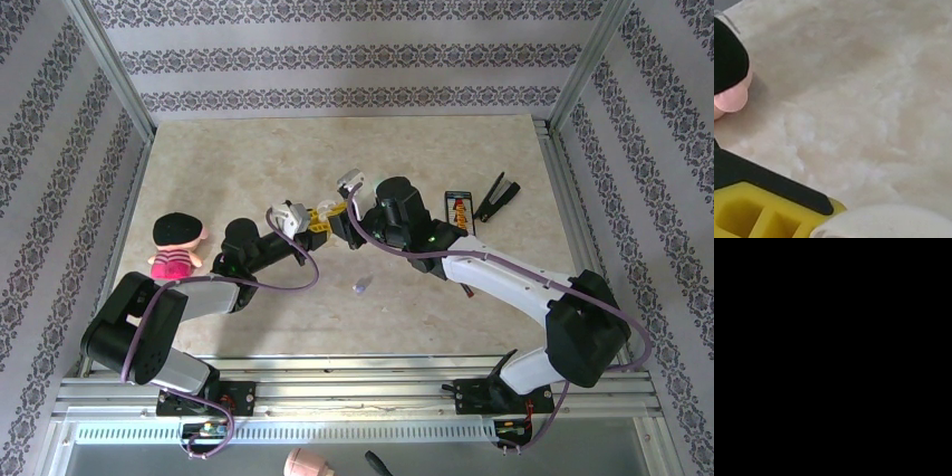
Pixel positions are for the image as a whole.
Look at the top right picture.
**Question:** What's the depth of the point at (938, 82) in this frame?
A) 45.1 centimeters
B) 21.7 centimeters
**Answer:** A

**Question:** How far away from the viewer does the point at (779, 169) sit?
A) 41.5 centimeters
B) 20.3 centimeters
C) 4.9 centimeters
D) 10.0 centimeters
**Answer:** A

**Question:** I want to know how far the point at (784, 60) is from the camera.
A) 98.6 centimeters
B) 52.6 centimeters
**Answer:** B

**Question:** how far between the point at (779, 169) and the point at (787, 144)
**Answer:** 2.9 centimeters

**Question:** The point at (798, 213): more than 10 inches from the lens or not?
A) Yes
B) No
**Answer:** B

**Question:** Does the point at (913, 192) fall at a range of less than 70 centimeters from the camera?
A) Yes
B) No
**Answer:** A

